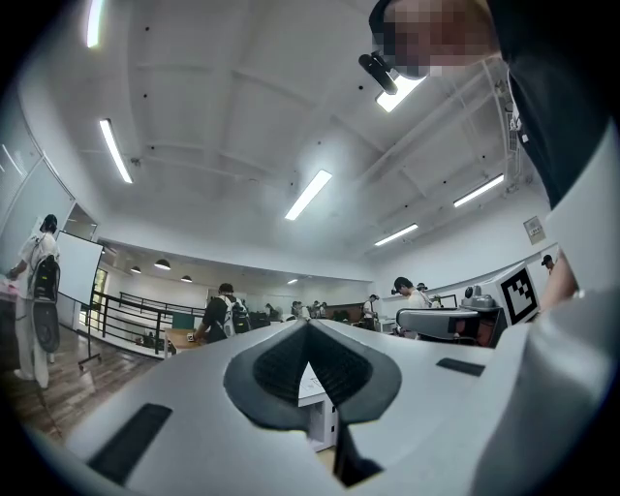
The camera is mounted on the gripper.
(1) Depth reading at the surface at <337, 138>, in m? Answer in JSON.
Solution: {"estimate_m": 2.12}
(2) Does the surface at <280, 253> appear closer to the camera than the surface at <402, 128> in this picture? Answer in JSON.
Solution: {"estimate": false}
(3) How much more distant than the surface at <262, 122> is the surface at <264, 231>, in m? Answer in JSON.
Solution: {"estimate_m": 1.99}
(4) Does the camera see the surface at <442, 287> from a shorter distance than the surface at <248, 302>? Answer in JSON.
Solution: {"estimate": true}
(5) Distance between the surface at <262, 122> and the surface at <280, 253> please
Report lengths in m. Answer in JSON.
Solution: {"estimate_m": 2.96}
(6) How far off is the surface at <337, 138> from the surface at <402, 128>, in m? Answer in JSON.
Solution: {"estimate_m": 1.14}
